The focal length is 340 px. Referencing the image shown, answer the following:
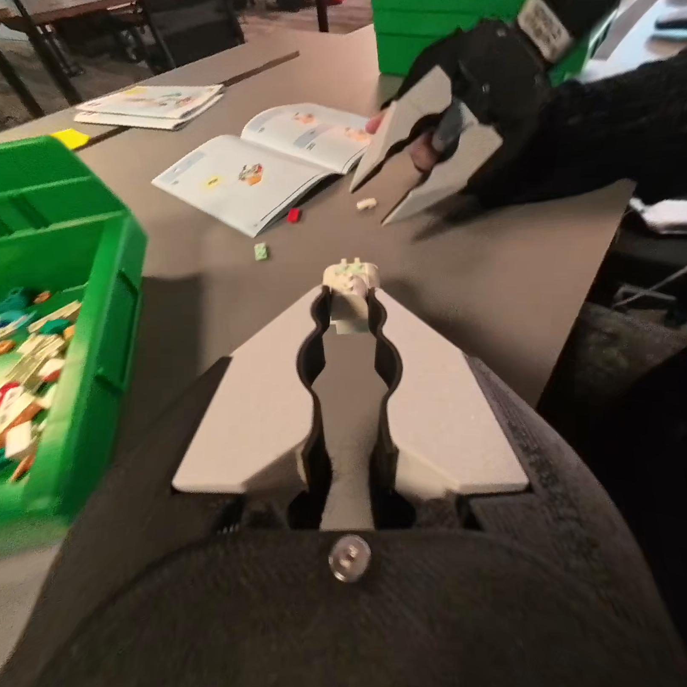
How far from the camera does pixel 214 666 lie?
0.043m

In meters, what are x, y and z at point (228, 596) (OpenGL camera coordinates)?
(-0.015, -0.034, -0.049)

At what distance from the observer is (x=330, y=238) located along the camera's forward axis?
28.5cm

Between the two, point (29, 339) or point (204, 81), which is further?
point (204, 81)

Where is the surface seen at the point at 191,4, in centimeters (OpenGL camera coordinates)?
(-76.1, 170.2, -164.0)

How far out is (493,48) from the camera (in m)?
0.221

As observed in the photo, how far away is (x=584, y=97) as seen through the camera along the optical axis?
9.93 inches

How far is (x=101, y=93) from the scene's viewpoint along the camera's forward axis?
286.6 cm

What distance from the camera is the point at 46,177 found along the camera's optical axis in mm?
215

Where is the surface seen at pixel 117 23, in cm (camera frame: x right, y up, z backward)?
(-111.2, 158.7, -163.4)

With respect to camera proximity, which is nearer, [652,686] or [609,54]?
[652,686]

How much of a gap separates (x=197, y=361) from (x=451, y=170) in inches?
8.36

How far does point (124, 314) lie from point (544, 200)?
33.4 centimetres

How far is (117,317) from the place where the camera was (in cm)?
19.7

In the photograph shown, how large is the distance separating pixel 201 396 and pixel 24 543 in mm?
160

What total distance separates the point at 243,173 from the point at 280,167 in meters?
0.040

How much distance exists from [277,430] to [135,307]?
186mm

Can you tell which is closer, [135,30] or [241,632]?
[241,632]

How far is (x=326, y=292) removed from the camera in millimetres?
130

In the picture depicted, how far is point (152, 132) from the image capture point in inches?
17.65

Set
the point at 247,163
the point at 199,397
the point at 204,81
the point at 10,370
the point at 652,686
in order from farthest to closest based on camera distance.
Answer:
the point at 204,81
the point at 247,163
the point at 10,370
the point at 199,397
the point at 652,686

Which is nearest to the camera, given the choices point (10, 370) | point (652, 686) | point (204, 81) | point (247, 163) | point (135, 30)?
point (652, 686)

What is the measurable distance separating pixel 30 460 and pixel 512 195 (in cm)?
37.8
